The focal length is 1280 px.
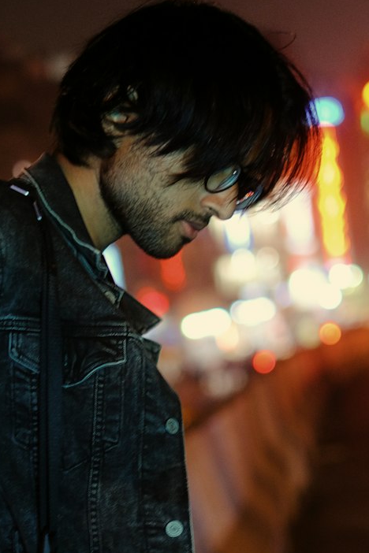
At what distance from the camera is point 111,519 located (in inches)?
80.2

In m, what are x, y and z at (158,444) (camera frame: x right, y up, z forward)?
(-0.04, -0.28, 2.11)

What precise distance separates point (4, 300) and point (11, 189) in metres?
0.24

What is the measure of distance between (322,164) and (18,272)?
1.12 m

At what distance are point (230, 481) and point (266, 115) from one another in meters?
7.35

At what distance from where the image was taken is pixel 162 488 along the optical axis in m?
2.10

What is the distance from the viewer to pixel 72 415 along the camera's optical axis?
80.9 inches

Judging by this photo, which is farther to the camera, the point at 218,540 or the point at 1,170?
the point at 1,170

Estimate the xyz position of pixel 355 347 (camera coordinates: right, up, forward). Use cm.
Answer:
(781, -322, 5856)

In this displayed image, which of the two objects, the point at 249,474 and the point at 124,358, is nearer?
the point at 124,358

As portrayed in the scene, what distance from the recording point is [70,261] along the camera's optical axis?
216 cm

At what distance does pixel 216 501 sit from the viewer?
823cm

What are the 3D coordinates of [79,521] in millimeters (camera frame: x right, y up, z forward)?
(-168, -392, 2022)

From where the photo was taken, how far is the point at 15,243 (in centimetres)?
203

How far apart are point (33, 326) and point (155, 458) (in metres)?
0.30

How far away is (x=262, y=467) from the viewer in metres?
11.7

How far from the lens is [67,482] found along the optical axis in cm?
203

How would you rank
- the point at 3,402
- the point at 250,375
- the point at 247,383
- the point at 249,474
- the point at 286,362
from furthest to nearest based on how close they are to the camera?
the point at 286,362 > the point at 250,375 > the point at 247,383 > the point at 249,474 > the point at 3,402

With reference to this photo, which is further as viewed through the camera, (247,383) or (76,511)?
(247,383)

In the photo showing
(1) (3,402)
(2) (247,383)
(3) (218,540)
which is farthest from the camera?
(2) (247,383)

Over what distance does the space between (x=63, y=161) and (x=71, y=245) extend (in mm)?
238

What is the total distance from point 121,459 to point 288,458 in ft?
39.8

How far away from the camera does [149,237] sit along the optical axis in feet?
7.52
